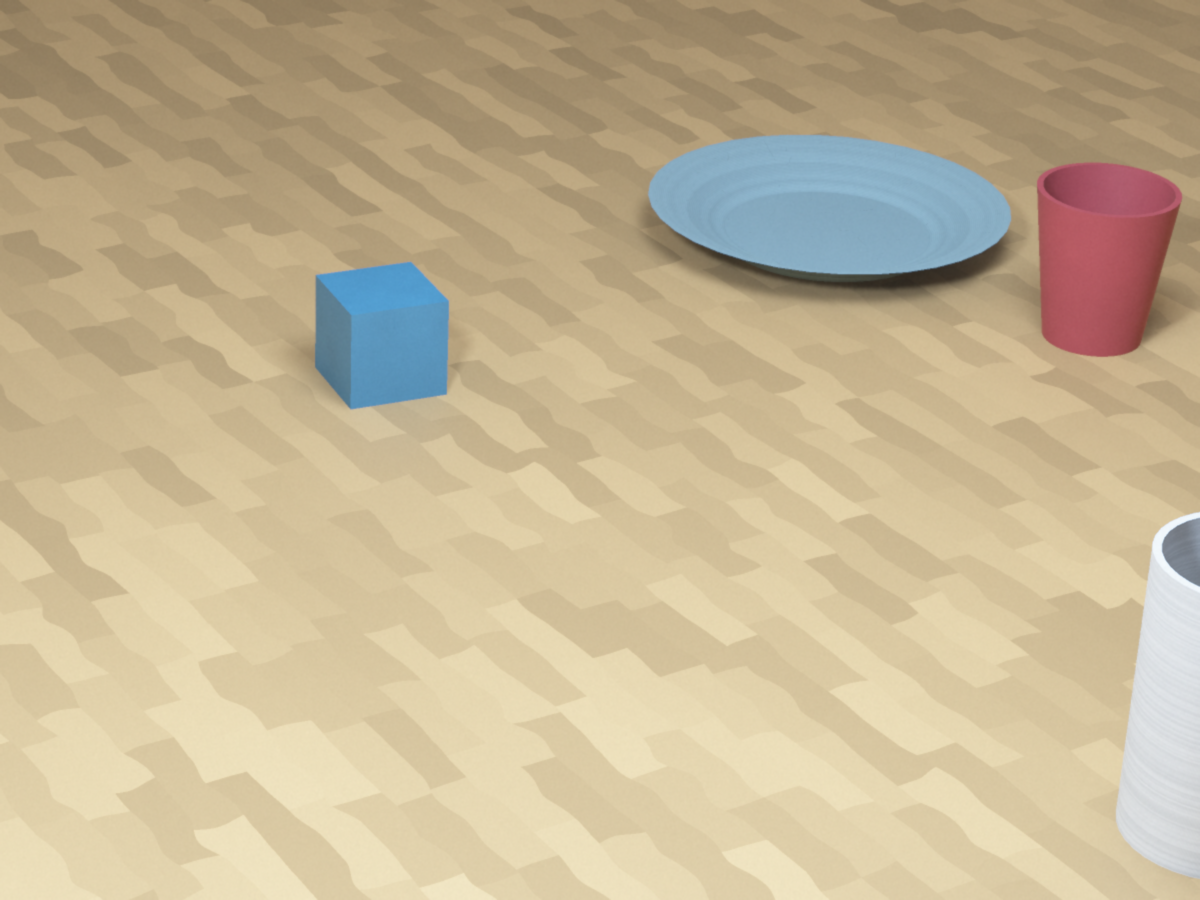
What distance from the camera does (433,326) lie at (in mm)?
1439

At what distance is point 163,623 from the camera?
126.4cm

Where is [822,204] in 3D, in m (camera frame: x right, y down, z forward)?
(0.115, -0.127, 1.669)

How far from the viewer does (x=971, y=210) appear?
5.394 ft

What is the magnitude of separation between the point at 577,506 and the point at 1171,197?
348 millimetres

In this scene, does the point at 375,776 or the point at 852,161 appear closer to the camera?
the point at 375,776

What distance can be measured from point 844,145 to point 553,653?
20.90 inches

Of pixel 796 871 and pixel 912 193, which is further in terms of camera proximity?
pixel 912 193

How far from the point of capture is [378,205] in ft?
5.42

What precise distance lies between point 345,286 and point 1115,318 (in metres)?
0.36

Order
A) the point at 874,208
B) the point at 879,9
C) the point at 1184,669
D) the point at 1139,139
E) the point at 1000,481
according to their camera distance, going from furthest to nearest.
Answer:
the point at 879,9 → the point at 1139,139 → the point at 874,208 → the point at 1000,481 → the point at 1184,669

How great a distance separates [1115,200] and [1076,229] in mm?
61

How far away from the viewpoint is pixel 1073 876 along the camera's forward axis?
44.66 inches

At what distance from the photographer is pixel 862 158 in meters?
1.70

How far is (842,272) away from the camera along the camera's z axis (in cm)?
155.0

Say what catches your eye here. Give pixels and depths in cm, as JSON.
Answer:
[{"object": "cup", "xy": [1101, 253], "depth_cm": 149.4}]

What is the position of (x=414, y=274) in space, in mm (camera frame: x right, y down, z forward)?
(-84, -80, 1462)

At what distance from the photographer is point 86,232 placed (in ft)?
5.27
